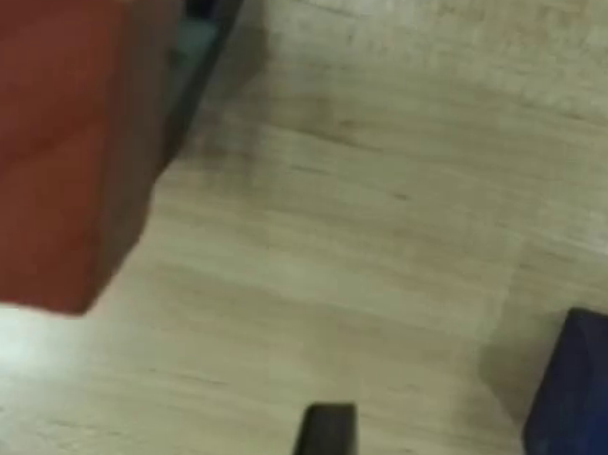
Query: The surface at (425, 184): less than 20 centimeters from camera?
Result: nope
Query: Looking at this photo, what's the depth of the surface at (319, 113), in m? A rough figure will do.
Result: About 0.32 meters.
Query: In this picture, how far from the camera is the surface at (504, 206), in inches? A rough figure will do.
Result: Estimated at 13 inches.
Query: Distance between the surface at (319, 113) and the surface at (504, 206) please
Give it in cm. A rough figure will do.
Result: I get 6 centimeters.
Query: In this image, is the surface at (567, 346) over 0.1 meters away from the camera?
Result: yep
